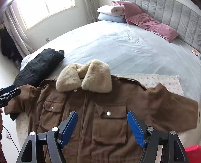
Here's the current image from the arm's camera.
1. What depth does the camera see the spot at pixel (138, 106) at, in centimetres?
About 27.3cm
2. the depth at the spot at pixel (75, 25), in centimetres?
About 191.3cm
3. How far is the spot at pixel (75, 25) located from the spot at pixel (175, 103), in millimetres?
About 2573mm
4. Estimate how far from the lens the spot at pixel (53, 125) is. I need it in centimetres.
About 27.5cm
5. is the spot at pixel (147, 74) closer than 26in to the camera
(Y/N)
Y
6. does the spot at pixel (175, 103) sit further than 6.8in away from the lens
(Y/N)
Y
